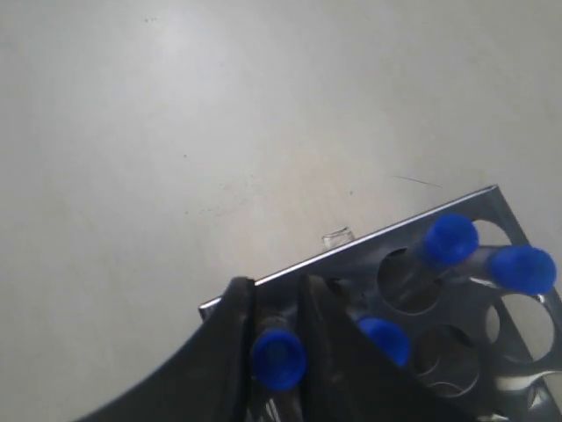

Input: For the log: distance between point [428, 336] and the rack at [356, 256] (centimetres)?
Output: 3.3
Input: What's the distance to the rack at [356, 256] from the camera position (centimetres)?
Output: 13.9
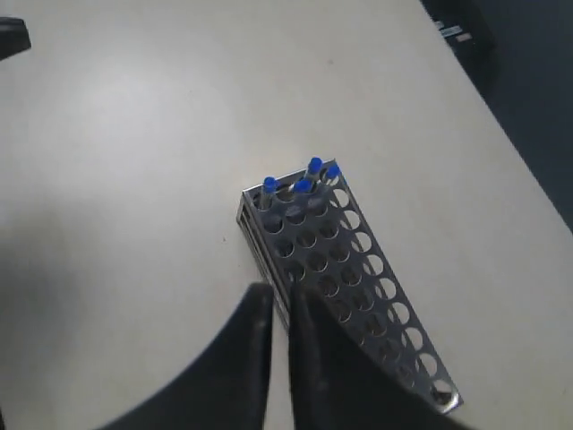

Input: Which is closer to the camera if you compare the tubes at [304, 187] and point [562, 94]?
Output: tubes at [304, 187]
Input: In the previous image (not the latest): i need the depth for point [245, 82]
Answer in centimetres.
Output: 25.7
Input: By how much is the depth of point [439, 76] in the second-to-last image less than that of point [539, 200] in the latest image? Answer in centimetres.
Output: 35.2
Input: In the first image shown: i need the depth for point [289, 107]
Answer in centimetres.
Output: 25.2
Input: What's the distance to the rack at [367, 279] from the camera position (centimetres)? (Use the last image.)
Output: 43.9
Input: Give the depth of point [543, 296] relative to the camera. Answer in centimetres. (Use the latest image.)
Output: 55.4
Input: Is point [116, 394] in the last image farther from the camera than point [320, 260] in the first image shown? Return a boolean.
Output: true
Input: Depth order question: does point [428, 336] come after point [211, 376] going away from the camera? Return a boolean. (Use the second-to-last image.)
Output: true
